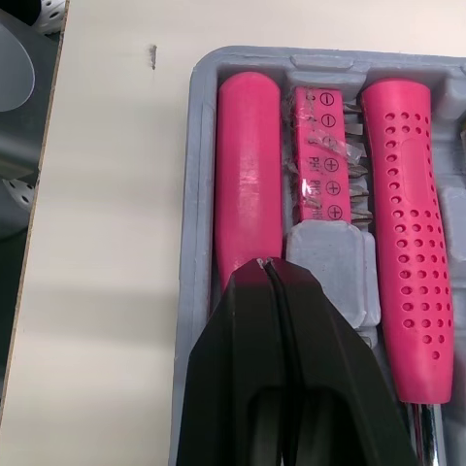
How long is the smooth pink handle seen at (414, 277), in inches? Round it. 4 in.
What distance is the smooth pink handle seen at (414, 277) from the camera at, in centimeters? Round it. 11 cm.
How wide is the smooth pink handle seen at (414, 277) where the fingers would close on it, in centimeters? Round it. 2 cm.
